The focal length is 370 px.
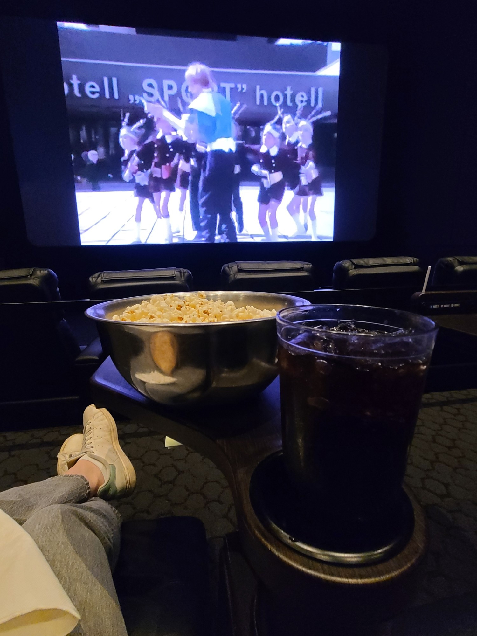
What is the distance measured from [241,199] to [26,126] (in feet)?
8.07

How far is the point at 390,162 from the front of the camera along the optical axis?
4852mm

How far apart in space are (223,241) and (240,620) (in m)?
4.25

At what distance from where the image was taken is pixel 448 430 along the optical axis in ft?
6.45

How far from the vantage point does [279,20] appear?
4.04 meters

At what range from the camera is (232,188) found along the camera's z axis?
449cm

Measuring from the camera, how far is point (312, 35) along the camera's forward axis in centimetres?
415

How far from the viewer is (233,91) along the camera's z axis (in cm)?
418

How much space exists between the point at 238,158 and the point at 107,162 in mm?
1509

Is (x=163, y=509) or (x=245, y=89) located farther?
(x=245, y=89)

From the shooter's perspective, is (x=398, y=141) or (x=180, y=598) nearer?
(x=180, y=598)

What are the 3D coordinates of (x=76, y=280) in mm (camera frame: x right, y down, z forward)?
(-1968, -453, 4496)

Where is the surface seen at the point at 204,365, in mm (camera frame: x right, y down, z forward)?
(-49, 70, 547)

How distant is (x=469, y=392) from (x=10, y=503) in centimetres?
259

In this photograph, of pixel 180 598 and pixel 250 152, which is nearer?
pixel 180 598

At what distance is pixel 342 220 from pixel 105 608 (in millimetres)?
4877

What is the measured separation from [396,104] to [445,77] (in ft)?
1.85

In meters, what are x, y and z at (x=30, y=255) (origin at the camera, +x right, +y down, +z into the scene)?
(-2.41, -0.73, 4.30)

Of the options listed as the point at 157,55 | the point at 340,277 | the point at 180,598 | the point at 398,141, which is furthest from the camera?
the point at 398,141

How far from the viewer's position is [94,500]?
33.2 inches

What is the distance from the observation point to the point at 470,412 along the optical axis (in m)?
2.15

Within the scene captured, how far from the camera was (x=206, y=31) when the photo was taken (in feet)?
13.1

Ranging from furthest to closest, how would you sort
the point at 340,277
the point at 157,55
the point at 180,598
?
1. the point at 157,55
2. the point at 340,277
3. the point at 180,598
